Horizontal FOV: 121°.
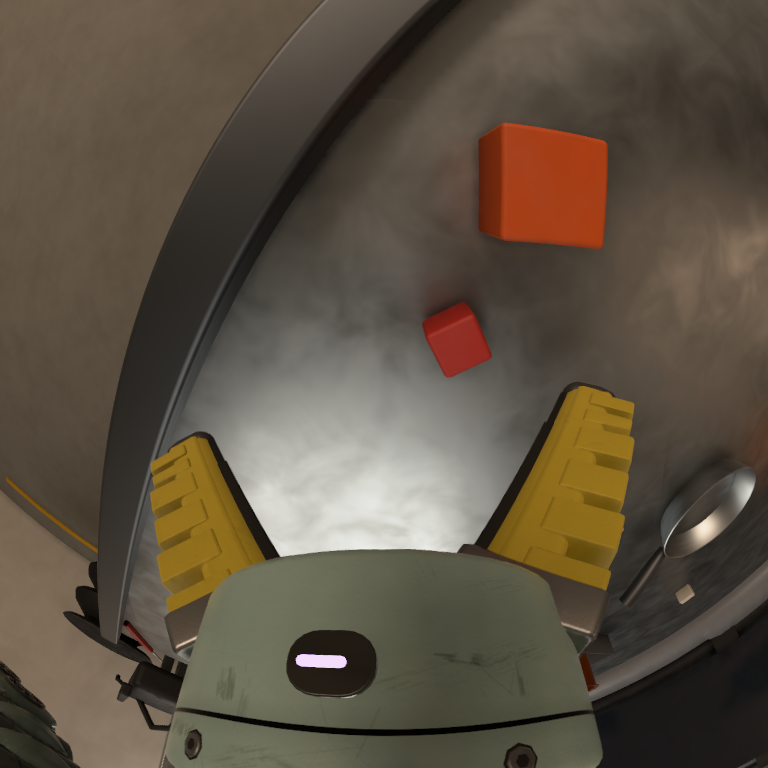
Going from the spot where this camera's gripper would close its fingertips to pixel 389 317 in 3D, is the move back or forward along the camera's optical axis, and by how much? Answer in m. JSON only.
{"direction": "forward", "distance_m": 0.114}

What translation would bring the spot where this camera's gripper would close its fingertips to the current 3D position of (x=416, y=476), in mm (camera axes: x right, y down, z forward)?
(26, 56, 179)

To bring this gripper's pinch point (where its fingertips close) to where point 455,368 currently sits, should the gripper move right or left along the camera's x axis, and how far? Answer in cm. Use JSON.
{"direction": "right", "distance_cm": 4.2}

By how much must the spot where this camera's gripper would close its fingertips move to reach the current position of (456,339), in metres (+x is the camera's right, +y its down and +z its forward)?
(0.041, -0.047, 0.089)

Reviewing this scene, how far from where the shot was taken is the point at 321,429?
273mm

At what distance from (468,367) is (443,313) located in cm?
3.8

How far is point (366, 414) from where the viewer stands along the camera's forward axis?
266 mm

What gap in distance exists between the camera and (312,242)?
207 mm

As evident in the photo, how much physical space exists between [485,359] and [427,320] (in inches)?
1.74

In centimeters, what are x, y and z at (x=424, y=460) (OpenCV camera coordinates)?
(3.3, 6.2, 28.7)

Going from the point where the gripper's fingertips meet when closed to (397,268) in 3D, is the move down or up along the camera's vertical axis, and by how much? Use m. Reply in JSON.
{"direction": "up", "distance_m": 0.092}

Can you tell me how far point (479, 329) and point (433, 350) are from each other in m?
0.030

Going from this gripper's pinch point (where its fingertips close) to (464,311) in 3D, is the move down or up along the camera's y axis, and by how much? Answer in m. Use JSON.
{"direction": "up", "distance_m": 0.064}

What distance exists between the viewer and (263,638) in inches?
1.31

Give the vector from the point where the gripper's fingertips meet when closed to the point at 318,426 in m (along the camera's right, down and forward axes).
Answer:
(-0.051, 0.011, 0.155)

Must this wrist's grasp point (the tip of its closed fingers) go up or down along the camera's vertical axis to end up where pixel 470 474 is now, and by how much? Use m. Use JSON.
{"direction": "down", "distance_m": 0.055}

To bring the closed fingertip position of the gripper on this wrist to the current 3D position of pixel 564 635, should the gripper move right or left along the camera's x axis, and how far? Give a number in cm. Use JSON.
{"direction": "right", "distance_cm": 2.5}

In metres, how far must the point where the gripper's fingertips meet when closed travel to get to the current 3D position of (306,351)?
0.143

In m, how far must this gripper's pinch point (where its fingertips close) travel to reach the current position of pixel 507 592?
0.078

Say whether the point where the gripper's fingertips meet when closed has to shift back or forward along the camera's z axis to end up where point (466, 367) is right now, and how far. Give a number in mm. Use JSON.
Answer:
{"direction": "forward", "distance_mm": 97}
